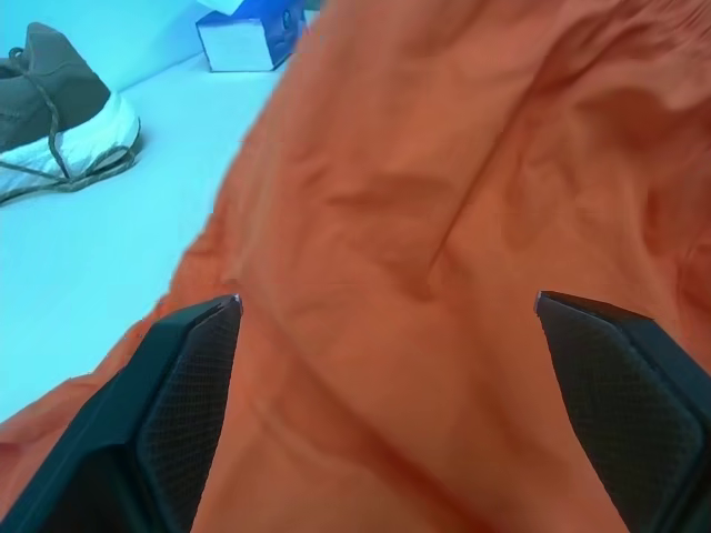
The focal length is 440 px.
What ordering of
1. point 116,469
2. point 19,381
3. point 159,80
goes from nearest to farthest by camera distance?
point 116,469, point 19,381, point 159,80

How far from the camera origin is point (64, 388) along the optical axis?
0.666 feet

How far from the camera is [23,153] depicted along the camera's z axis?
0.34 metres

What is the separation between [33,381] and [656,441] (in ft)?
0.82

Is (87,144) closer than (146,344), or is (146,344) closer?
(146,344)

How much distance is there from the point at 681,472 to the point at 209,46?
57.9 cm

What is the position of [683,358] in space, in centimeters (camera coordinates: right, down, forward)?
(5.2, 1.4, 6.8)

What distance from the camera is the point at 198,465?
0.247 ft

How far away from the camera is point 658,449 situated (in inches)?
2.58

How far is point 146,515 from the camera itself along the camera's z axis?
62 millimetres

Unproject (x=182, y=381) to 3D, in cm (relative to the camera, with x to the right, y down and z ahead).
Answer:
(-2.8, 1.8, 7.1)

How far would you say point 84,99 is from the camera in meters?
0.34

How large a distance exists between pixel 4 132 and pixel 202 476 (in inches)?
14.37

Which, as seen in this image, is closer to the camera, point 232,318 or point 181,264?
point 232,318

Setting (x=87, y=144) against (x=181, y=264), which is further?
(x=87, y=144)

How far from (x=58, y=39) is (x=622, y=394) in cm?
44.2

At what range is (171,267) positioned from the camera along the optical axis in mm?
259

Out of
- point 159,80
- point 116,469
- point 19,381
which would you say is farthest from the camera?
point 159,80

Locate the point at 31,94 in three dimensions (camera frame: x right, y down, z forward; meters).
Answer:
(-0.238, -0.128, 0.318)

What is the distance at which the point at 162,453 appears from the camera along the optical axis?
0.06 m

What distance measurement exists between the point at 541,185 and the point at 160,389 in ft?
0.51

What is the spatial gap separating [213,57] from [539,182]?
473mm

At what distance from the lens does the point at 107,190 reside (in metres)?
0.34
